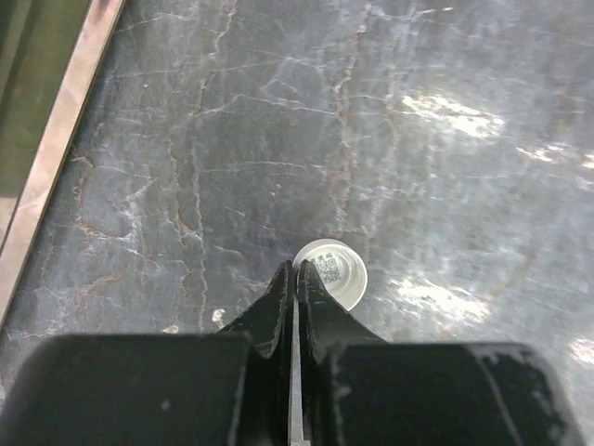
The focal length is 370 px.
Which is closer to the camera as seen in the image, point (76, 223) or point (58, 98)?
point (58, 98)

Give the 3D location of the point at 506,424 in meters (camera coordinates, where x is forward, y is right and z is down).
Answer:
(0.033, 0.019, 0.018)

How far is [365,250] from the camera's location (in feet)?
0.508

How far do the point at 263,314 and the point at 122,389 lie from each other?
6.2cm

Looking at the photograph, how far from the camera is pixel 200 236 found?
0.528 feet

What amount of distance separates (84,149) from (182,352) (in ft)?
0.501

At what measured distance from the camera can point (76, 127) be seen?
14.5 centimetres

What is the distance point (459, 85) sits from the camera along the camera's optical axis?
0.442 ft

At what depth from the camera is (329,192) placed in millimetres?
150

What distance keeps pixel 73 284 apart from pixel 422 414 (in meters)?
0.186

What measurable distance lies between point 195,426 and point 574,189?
0.526 feet

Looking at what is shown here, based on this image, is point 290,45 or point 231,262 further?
point 231,262

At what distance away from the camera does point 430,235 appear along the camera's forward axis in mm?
150

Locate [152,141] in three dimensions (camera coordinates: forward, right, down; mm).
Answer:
(152, -63, -35)

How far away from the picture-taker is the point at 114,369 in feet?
0.117

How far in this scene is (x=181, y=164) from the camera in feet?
0.504

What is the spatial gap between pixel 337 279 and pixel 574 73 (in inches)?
4.60

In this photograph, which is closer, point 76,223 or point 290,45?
point 290,45

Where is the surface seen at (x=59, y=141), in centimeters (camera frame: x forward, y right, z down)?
(14.5, -9.8, -3.4)

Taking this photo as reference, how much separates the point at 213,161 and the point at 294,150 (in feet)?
0.114

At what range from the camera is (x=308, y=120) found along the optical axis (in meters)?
0.144
